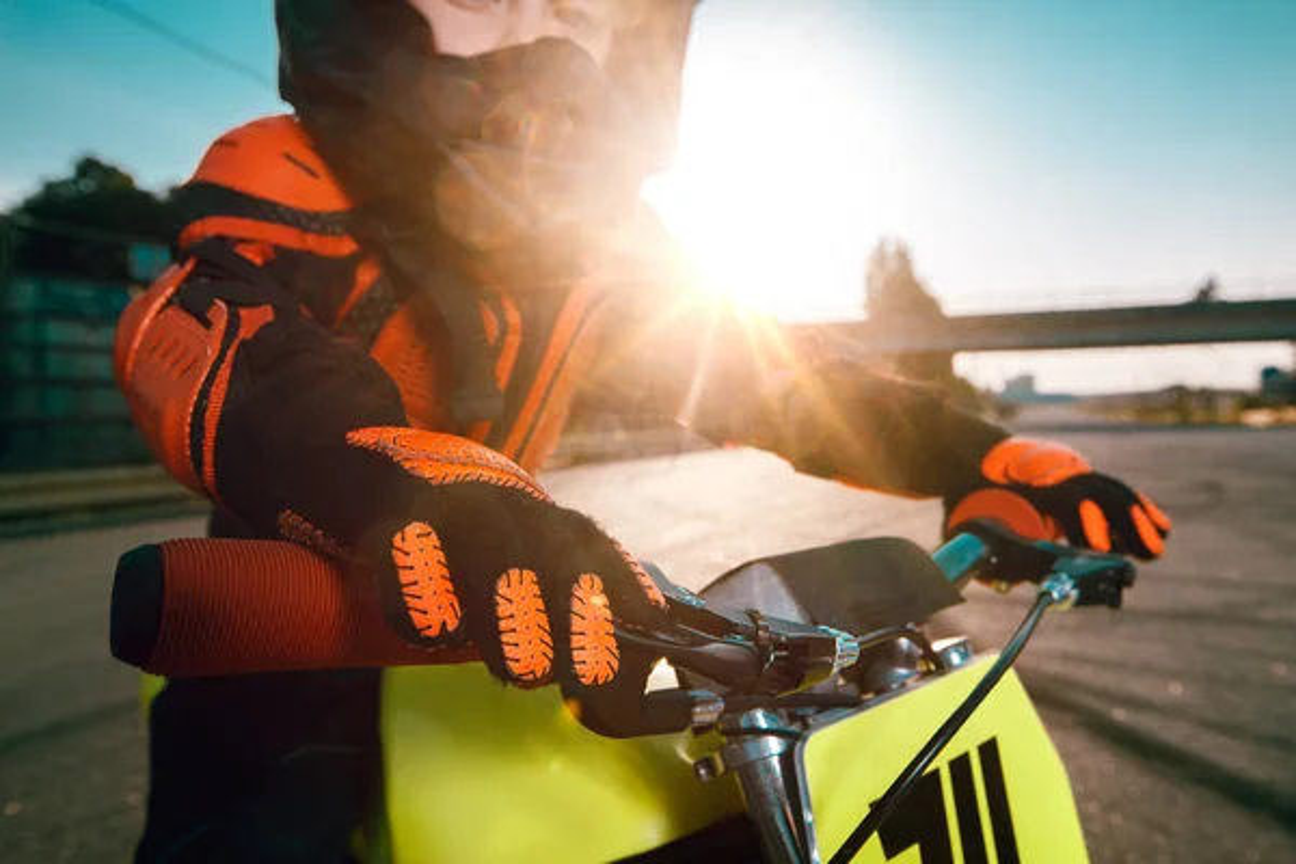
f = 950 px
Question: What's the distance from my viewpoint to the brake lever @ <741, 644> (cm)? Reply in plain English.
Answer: 34.6 centimetres or so.

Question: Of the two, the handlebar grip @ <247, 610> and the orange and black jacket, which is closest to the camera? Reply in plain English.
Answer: The closer one is the handlebar grip.

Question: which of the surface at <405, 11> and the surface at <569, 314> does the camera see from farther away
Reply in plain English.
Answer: I'd go with the surface at <569, 314>.

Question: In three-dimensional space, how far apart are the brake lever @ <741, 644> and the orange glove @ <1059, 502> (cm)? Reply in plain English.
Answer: The distance is about 34.5 centimetres.

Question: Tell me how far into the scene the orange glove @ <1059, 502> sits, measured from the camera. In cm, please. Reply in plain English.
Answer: Roughly 60.3 centimetres from the viewpoint.

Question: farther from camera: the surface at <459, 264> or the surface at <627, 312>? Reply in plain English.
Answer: The surface at <627, 312>, by depth.

